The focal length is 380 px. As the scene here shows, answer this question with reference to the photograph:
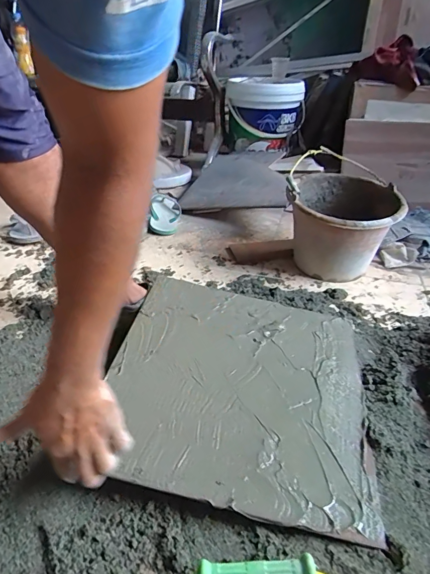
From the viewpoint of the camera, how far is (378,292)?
90.7 cm

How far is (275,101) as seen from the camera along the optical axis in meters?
1.54

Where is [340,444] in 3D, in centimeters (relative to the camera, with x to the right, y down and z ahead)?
(17.9, 22.4, 53.3)

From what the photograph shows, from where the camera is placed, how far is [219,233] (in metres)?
1.17

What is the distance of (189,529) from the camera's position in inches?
17.98

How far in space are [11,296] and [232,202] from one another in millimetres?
704

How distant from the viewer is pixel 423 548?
1.457ft

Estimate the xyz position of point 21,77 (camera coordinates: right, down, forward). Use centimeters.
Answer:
(-25.0, -26.9, 48.3)

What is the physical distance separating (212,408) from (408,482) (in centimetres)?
28.2

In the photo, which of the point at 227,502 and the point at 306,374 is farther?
the point at 306,374

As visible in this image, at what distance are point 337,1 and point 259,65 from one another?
503 millimetres

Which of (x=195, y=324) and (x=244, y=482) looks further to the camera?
(x=195, y=324)

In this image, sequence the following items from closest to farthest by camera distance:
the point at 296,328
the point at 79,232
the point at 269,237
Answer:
the point at 79,232 → the point at 296,328 → the point at 269,237

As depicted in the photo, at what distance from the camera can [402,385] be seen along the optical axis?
0.63 m

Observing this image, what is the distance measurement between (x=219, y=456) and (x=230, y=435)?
3.6 centimetres

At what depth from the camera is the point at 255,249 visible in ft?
3.52

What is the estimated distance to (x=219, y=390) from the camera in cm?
57.5

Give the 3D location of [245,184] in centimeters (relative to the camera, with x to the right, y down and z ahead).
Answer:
(10.7, -36.0, 131.5)

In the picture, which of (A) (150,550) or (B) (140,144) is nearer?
(B) (140,144)

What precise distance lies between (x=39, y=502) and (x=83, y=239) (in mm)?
374

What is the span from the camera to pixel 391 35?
1645mm

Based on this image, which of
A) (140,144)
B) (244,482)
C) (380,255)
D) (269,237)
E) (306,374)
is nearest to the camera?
(140,144)

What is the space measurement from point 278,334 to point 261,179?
0.78 metres
